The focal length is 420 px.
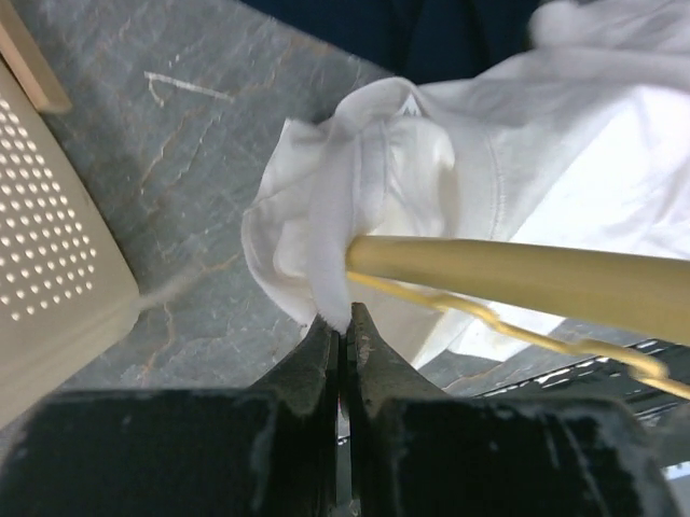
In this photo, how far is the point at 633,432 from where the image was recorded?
0.032 metres

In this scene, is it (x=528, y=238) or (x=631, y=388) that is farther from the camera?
(x=631, y=388)

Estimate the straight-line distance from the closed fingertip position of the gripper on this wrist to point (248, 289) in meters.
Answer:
0.209

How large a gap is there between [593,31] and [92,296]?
38.0 centimetres

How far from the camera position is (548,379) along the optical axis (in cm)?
34.1

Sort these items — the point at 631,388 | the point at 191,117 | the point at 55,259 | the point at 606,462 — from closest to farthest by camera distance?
1. the point at 606,462
2. the point at 55,259
3. the point at 191,117
4. the point at 631,388

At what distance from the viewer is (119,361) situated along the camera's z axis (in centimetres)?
36.4

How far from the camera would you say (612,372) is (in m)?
0.336

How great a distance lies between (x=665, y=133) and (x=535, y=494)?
0.878 ft

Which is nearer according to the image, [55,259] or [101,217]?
[55,259]

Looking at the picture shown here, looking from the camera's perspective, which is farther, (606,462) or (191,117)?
(191,117)

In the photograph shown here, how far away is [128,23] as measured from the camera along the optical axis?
11.89 inches

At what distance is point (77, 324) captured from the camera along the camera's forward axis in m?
0.273

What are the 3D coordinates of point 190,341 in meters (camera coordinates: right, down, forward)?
(-0.137, 0.071, 0.355)

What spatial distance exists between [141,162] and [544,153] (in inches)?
11.22

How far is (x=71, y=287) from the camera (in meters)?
0.273

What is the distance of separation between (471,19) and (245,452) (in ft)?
0.953

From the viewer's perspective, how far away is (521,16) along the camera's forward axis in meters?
0.267

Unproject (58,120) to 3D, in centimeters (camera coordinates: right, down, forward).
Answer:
(-22.6, -10.6, 32.1)

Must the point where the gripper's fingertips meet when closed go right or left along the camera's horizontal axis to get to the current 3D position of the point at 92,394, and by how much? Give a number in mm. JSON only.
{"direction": "left", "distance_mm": 19}

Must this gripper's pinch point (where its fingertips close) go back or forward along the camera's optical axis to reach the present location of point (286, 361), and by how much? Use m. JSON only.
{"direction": "back", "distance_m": 0.055}

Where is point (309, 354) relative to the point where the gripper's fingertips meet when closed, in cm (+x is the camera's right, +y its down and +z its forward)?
(-0.7, 0.3, -5.2)

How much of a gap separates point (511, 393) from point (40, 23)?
462 millimetres

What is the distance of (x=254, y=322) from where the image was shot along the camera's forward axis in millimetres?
348

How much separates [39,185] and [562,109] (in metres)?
0.327

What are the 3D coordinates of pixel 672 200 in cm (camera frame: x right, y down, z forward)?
(20.5, -3.6, 26.6)

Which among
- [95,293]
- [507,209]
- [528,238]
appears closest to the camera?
[507,209]
